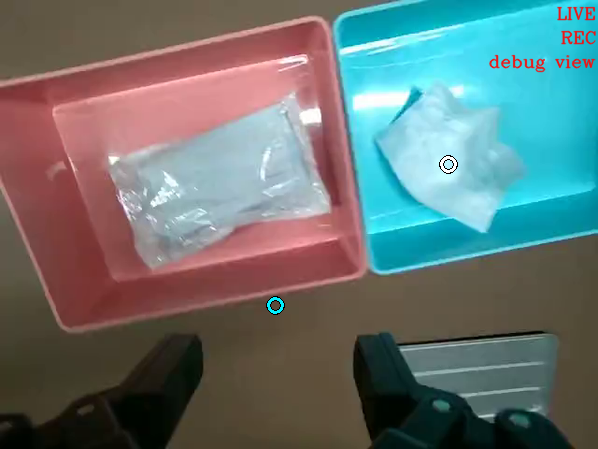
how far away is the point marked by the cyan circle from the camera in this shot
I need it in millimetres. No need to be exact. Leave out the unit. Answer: 458
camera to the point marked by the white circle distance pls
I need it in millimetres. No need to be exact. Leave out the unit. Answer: 403
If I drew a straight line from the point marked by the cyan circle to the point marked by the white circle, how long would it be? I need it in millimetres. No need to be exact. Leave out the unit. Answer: 266
